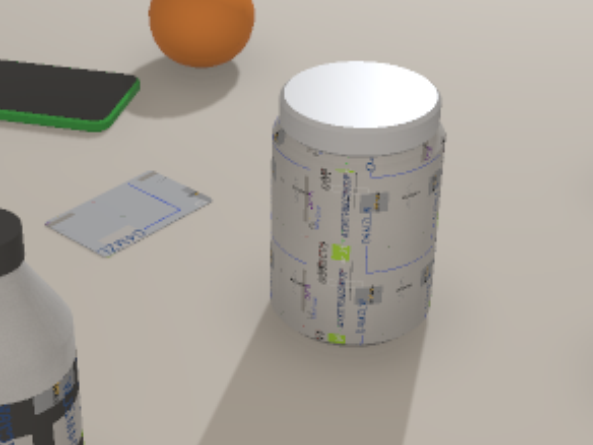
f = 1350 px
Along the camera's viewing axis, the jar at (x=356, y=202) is 24 inches out.
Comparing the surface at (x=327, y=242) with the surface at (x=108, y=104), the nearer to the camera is the surface at (x=327, y=242).
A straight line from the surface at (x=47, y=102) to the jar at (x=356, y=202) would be 13 inches long.
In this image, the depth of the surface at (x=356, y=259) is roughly 25 inches.
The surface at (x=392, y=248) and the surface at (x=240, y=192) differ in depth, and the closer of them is the surface at (x=392, y=248).
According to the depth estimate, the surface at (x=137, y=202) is 31 inches from the camera.
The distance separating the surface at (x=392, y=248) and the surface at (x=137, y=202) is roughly 8 inches.
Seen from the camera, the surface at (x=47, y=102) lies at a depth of 35 inches.
